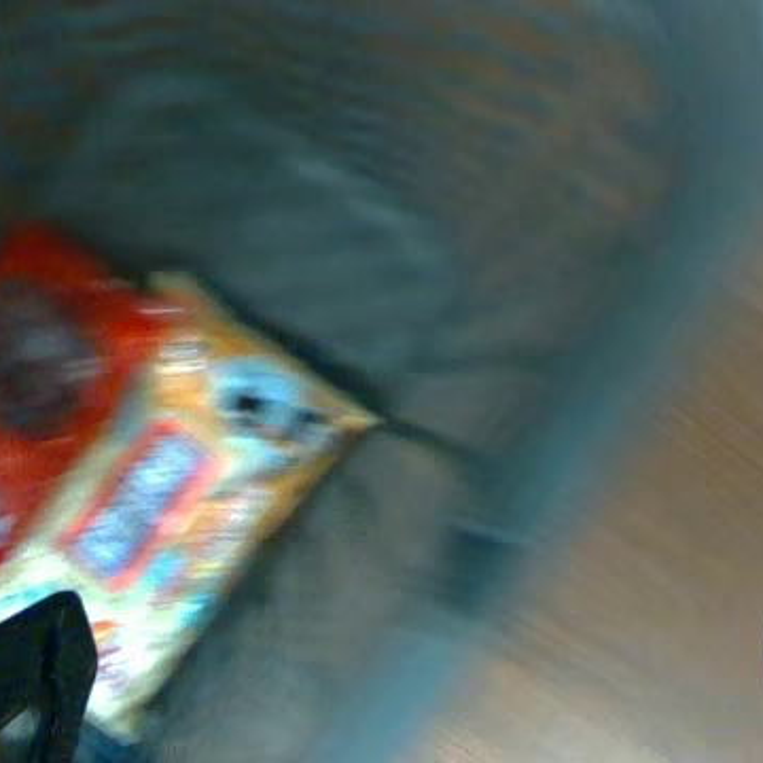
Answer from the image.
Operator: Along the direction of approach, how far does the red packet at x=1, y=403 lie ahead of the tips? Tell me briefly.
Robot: Estimated 0.230 m.
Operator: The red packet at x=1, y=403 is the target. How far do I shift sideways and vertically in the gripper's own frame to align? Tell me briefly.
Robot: The gripper should go 0.217 m left and 0.087 m down.
